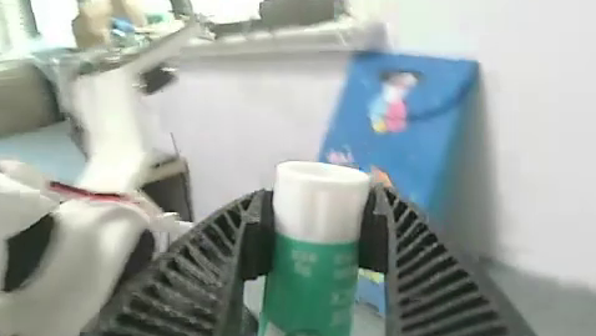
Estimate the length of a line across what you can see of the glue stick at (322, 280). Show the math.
Actual span ≈ 1.8 cm
Edges: (267, 275), (355, 284)
Span in the image = √((355 - 267)² + (284 - 275)²) = 88 px
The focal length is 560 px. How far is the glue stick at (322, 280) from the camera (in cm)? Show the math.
Distance from the camera = focal length × actual span / span in the image = 560 × 1.8 / 88 = 11.5 cm
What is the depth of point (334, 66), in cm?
78.2
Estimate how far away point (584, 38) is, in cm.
49.2
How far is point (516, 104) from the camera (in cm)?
55.9
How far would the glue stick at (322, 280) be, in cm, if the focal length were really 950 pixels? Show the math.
Distance from the camera = focal length × actual span / span in the image = 950 × 1.8 / 88 = 19.4 cm
